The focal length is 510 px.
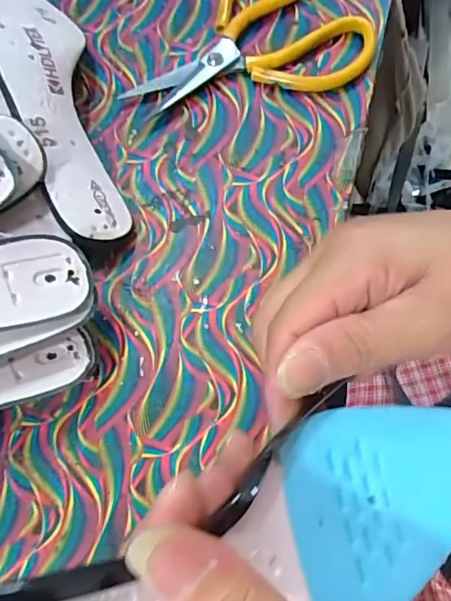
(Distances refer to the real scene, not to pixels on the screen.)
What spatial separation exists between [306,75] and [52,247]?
23.5 centimetres

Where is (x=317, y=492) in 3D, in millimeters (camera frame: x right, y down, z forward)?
(33, 70, 174)

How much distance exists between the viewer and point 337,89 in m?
0.40

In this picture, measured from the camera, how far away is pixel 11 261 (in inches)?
12.05

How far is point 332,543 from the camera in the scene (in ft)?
0.55

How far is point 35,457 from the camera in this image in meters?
0.32

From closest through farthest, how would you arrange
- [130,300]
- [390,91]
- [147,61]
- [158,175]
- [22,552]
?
[22,552] < [130,300] < [158,175] < [147,61] < [390,91]

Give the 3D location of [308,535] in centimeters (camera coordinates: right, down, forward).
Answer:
(2.9, 8.2, 16.7)

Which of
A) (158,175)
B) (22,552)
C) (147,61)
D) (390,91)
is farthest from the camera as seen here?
(390,91)

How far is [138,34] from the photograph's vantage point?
0.44 metres

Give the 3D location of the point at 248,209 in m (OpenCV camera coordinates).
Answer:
(0.017, -0.063, 0.373)

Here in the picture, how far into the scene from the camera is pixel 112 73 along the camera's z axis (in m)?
0.43

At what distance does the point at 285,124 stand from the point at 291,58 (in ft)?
0.18

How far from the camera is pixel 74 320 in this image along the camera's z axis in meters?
0.31

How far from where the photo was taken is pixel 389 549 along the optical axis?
0.559ft

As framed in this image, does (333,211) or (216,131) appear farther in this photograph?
(216,131)

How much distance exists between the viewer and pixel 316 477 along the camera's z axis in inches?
6.93

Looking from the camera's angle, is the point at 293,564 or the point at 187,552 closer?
the point at 187,552

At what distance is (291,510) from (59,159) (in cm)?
29.3

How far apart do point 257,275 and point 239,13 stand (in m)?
0.22

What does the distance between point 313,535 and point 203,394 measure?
0.548 ft

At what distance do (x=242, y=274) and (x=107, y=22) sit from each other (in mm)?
246
